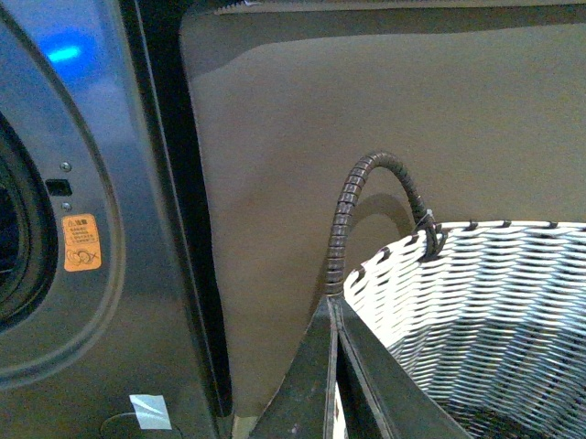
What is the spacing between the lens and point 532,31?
0.867 feet

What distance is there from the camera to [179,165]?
325 millimetres

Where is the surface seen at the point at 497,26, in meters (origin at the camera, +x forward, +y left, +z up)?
(0.263, -0.149, 0.144)

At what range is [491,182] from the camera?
321 millimetres

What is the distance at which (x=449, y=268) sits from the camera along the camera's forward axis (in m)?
0.342

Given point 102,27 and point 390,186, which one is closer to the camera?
point 102,27

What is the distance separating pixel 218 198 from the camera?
33.7 centimetres

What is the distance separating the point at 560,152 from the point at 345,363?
32.6 centimetres

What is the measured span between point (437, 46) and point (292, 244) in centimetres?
20.7

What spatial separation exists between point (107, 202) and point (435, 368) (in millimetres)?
393

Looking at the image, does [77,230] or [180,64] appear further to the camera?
[77,230]

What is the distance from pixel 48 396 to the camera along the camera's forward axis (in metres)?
0.450

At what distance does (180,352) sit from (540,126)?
414mm

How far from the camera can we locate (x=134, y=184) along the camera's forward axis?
306mm

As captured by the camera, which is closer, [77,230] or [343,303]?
[343,303]

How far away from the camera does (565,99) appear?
28.6cm

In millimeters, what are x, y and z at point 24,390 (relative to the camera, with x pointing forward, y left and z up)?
(446, 332, -207)
